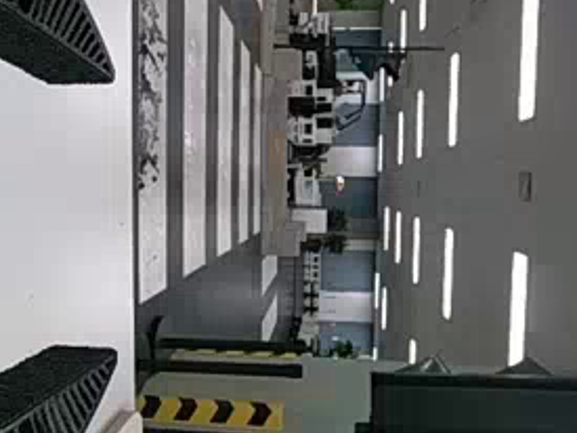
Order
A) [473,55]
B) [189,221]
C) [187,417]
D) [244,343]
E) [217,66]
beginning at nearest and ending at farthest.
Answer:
1. [187,417]
2. [244,343]
3. [189,221]
4. [217,66]
5. [473,55]

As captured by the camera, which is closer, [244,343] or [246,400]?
[246,400]

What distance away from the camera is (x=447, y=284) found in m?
6.28

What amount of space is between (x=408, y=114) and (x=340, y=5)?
3.87m

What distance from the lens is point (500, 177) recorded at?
14.939 feet

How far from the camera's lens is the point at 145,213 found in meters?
2.50

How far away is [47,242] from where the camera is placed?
0.43 meters

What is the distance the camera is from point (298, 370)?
88.47 inches

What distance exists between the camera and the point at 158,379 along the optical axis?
255.1cm

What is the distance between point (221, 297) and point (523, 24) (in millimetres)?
3673

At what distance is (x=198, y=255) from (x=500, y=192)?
3032 millimetres

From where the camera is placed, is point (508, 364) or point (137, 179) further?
point (508, 364)

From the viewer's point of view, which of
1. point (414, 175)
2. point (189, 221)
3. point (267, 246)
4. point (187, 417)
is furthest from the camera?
point (414, 175)

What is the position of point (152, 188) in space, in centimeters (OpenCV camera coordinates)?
(-77.6, -16.1, 258.0)

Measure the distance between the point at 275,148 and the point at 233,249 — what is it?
9.340ft

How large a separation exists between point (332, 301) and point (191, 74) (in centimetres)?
878.4

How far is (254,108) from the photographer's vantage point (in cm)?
590.0

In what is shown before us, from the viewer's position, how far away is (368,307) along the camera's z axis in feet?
36.56

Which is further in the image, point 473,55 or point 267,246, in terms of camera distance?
point 267,246

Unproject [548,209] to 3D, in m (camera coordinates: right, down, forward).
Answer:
(2.002, -0.057, 3.514)

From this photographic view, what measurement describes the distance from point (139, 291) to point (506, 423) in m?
1.80

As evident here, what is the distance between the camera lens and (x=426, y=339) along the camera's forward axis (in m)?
7.39

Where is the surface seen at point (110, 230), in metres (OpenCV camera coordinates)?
(-0.219, 0.017, 0.557)
